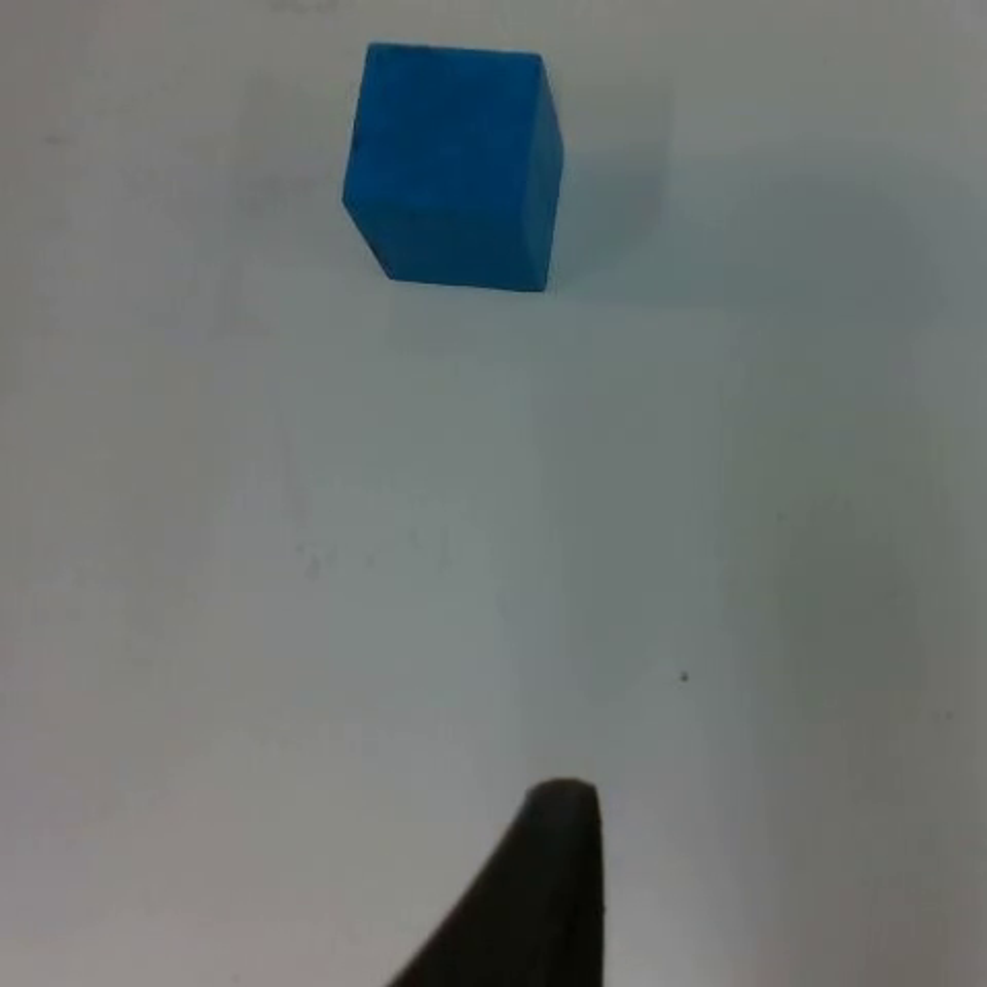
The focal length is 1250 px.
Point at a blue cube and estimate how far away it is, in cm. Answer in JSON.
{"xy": [455, 165], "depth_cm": 34.7}
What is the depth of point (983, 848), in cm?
33.9
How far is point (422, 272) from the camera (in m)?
0.383
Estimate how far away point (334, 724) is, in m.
0.353
